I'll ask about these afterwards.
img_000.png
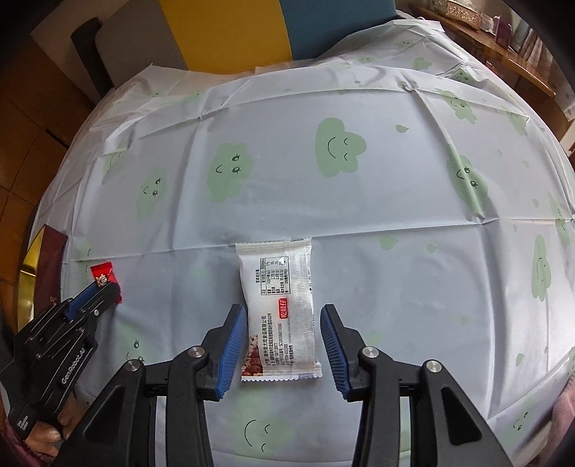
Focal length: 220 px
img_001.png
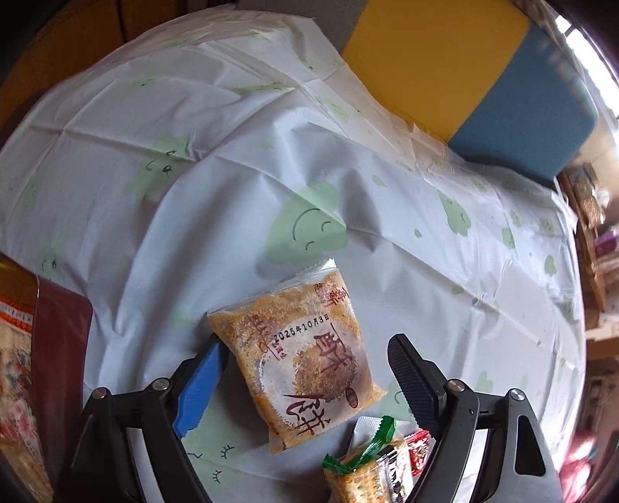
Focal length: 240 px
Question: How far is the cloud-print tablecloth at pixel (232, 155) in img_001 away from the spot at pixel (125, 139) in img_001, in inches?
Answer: 4.7

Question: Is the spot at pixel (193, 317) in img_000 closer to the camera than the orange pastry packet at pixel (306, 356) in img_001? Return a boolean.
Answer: false

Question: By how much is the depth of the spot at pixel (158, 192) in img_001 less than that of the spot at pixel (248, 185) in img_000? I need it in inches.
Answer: 1.8

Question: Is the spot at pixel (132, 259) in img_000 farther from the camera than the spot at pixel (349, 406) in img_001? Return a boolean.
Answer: true

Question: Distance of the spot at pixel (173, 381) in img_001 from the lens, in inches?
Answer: 2.8

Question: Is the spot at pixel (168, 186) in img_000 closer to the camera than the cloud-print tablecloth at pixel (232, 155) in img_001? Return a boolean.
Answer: false

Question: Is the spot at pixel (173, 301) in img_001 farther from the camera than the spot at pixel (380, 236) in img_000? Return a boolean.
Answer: false

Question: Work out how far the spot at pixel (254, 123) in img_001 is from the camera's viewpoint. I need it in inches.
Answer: 5.8

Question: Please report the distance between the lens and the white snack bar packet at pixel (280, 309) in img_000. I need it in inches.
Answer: 5.1

